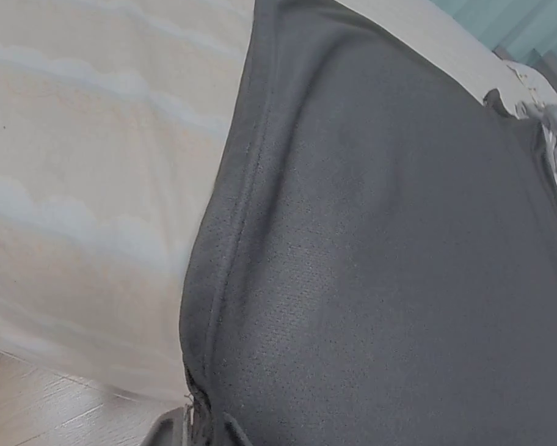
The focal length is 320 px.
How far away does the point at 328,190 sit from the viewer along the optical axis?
172 millimetres

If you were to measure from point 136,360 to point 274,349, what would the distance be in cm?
9.9

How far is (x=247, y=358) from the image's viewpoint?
0.12 meters

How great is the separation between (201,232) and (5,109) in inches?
4.16

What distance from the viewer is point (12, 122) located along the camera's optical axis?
0.10 m

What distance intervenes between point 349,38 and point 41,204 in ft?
0.87

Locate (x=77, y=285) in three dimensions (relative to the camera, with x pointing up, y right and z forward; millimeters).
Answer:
(-25, -81, 109)

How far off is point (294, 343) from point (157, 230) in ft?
0.24

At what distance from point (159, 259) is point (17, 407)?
465mm

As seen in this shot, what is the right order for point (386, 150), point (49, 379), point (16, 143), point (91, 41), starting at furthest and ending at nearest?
point (49, 379) → point (386, 150) → point (91, 41) → point (16, 143)

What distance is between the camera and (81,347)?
0.16 meters

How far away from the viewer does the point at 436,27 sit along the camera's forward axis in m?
0.71

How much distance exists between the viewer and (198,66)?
0.580 ft

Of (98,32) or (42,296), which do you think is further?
(98,32)

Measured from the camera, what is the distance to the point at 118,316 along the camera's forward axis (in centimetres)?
12.6

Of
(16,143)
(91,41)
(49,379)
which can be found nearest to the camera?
(16,143)

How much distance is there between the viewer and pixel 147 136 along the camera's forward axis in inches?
5.27

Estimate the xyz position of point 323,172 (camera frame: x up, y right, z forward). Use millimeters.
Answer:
(27, 25, 175)

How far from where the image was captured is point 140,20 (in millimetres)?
174

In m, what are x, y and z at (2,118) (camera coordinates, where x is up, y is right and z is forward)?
(0.049, -0.115, 0.101)

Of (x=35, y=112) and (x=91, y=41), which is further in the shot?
(x=91, y=41)

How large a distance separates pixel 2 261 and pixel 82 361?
0.12 m

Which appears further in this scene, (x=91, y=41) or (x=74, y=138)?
(x=91, y=41)
